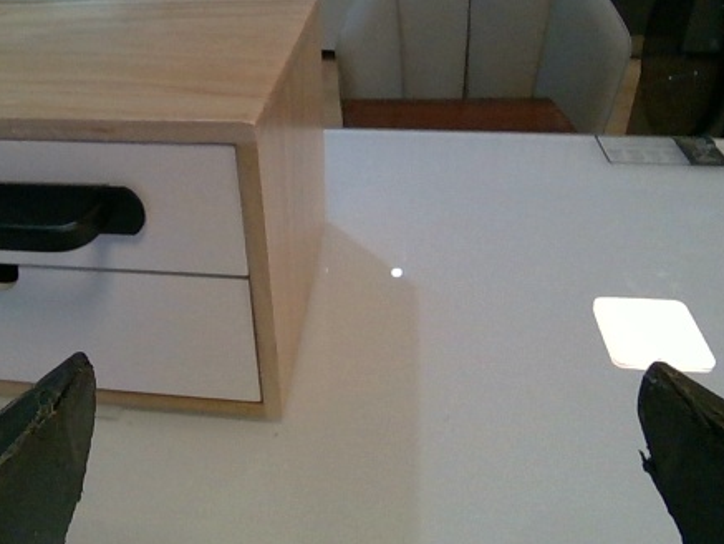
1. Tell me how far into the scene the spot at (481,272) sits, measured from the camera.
The camera is separated from the spot at (481,272) by 59 cm.
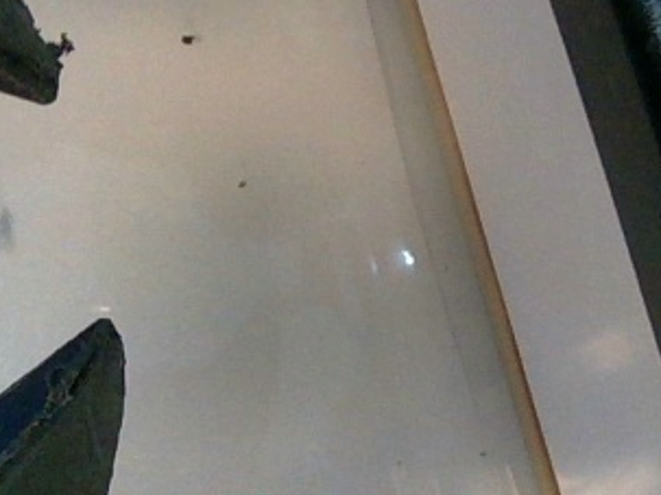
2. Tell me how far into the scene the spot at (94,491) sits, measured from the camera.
The camera is separated from the spot at (94,491) by 10 cm.
